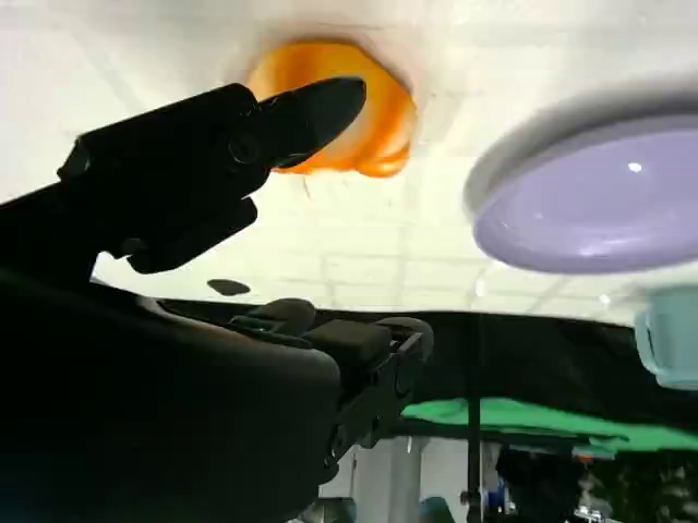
Point to a plate, then give the depth in centimeters. [610, 196], 30.1 cm
Which of these is closer to the viewer: the spot at pixel [544, 489] or the spot at pixel [201, 87]? spot at pixel [201, 87]
